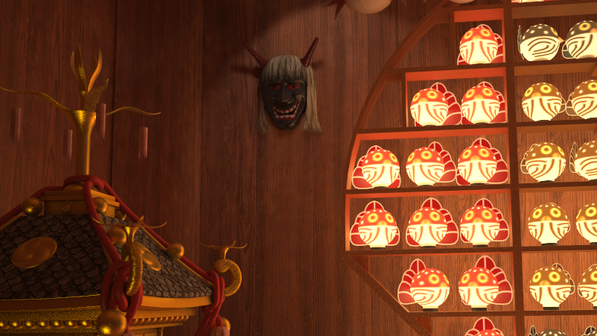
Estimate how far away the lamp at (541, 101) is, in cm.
237.3
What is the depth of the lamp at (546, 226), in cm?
231.9
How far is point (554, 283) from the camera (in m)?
2.229
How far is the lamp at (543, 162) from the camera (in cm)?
234.1
